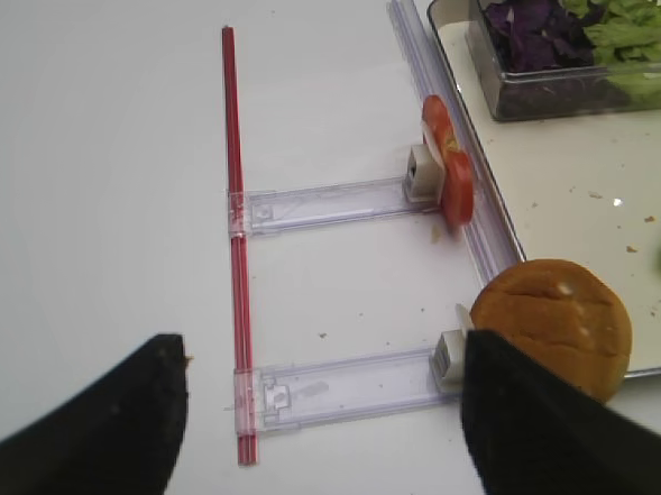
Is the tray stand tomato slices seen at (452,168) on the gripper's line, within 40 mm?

No

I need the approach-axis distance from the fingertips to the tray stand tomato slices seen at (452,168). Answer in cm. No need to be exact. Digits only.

24

